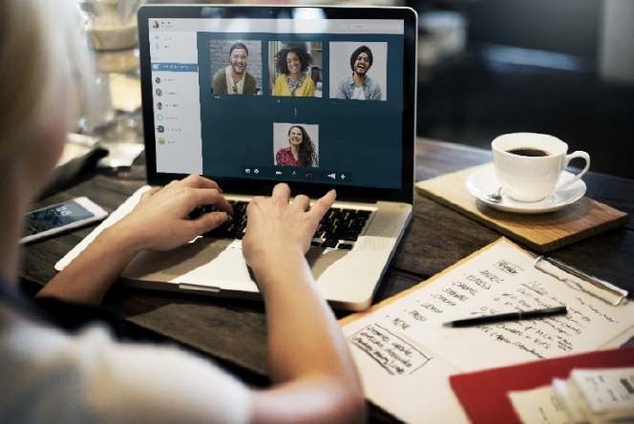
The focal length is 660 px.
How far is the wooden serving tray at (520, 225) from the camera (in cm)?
111.7
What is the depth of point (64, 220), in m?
1.221
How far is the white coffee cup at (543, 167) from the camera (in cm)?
114.3
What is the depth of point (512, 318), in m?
0.854
